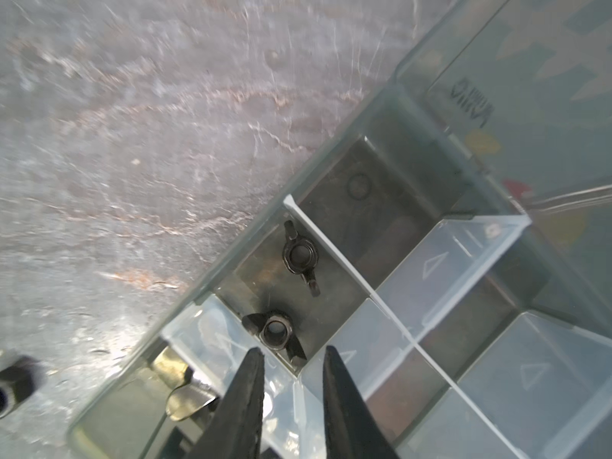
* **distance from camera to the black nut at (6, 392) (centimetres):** 13.7
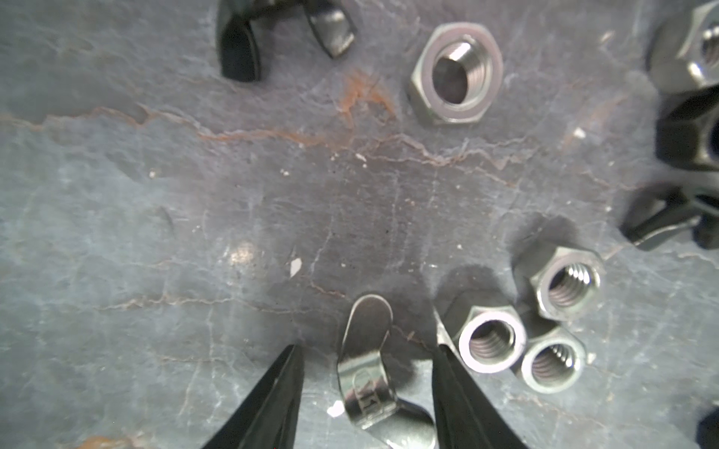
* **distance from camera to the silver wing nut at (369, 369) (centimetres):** 9.1
